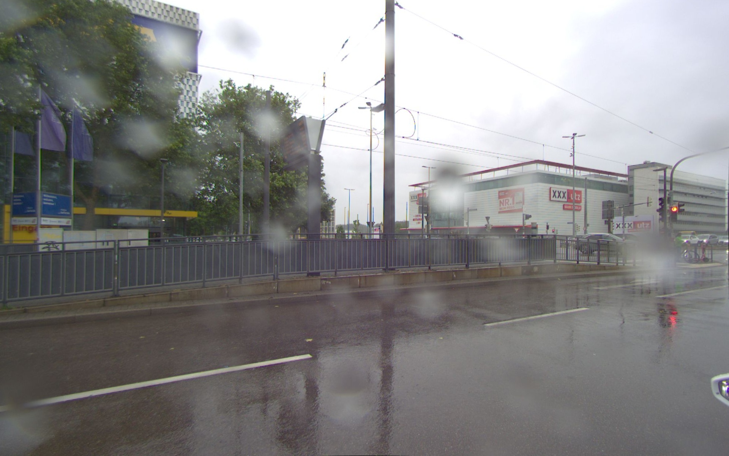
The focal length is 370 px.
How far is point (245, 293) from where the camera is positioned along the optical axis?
752 centimetres

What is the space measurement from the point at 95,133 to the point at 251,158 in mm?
14905

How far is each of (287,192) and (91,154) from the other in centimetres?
1772

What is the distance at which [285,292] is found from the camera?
7.70 m

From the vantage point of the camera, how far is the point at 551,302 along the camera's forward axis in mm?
13075

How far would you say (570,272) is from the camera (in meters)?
12.7

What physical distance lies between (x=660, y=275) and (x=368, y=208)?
23.9 m

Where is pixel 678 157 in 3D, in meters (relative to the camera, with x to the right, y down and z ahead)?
(16.83, -3.82, 20.21)

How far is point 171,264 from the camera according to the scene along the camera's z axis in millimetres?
6991

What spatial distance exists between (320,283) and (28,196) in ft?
89.0

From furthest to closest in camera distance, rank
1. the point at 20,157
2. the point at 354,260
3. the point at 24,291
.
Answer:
the point at 20,157 > the point at 354,260 > the point at 24,291

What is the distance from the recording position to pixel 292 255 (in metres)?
8.21

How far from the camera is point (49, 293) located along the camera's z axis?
20.0 ft

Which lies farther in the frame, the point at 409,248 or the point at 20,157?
the point at 20,157

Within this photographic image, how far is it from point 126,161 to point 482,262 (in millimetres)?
30935

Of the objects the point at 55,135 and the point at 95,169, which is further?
the point at 95,169

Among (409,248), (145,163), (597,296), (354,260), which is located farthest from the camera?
(145,163)

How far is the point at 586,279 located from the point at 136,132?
31406 mm

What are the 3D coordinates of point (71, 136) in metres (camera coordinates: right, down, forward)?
(-21.94, -6.70, 27.69)

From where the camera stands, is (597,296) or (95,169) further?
(95,169)

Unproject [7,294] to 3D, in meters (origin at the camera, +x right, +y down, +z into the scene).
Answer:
(-5.57, 0.95, 5.78)

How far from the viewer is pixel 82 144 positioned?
28.1 meters

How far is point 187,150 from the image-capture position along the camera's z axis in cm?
3543
